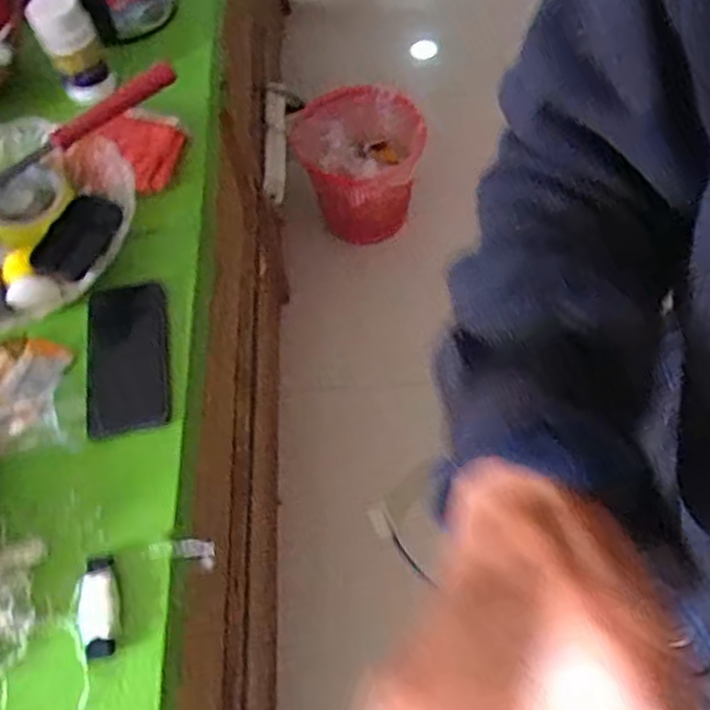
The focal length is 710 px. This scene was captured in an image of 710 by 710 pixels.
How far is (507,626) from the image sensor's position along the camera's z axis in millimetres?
155

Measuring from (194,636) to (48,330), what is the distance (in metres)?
0.416

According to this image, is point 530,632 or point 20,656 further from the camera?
point 20,656

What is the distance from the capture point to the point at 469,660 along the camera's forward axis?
5.97 inches

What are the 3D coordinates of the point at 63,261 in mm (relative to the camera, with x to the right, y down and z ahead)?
(-290, -93, 718)

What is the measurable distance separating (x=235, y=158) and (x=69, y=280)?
1.602ft

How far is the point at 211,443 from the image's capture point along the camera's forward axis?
3.167 feet

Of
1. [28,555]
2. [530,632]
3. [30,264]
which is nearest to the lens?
[530,632]

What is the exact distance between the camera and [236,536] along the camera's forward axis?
0.974m

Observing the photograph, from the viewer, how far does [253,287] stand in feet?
3.617

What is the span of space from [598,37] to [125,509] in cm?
55.0

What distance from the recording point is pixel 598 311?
0.778 feet

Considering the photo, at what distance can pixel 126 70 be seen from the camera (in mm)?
951

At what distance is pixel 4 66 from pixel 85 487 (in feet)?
1.723

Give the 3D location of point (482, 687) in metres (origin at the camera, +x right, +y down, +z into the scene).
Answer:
(0.027, 0.069, 0.147)

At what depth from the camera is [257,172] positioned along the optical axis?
4.063 ft

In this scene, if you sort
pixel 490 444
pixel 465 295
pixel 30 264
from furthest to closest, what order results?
1. pixel 30 264
2. pixel 465 295
3. pixel 490 444

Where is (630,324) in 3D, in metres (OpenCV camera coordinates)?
(0.093, -0.010, 0.236)

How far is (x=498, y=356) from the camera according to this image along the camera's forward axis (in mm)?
233

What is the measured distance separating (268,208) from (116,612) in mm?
900

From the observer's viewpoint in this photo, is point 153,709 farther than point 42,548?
No

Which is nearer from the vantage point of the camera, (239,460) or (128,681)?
(128,681)

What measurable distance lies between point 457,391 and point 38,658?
50.6 centimetres
